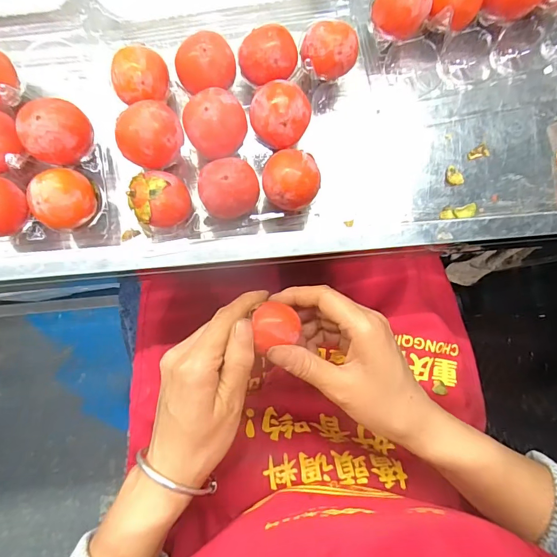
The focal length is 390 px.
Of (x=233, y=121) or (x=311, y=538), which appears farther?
(x=233, y=121)

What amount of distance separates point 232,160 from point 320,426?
27.3 cm

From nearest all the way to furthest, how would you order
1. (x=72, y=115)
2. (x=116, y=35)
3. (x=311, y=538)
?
(x=311, y=538), (x=72, y=115), (x=116, y=35)

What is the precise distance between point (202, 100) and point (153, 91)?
0.043 meters

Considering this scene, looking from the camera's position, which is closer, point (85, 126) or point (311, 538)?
point (311, 538)

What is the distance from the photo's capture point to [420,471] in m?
0.345

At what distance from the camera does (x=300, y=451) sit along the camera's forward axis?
1.154ft

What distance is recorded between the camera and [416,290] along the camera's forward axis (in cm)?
40.4

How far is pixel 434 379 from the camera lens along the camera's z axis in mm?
404

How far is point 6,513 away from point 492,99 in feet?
4.467

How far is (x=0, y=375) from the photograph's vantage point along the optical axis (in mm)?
1055

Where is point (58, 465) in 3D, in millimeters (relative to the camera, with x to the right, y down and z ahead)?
(-587, 500, 1045)

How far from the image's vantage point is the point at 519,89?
33.2cm

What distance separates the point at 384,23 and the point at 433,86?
67mm

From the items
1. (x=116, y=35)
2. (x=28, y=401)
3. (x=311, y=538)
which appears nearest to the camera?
(x=311, y=538)

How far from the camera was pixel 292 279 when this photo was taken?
45.4 cm

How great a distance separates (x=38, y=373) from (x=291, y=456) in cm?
99.6

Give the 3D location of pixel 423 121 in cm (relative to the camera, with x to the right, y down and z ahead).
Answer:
(12.0, -13.0, 32.4)

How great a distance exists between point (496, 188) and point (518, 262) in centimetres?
63.5

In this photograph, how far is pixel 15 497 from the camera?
1.029m

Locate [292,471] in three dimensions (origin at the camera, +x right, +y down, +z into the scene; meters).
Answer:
(0.012, 0.166, 0.338)

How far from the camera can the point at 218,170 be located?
258 millimetres
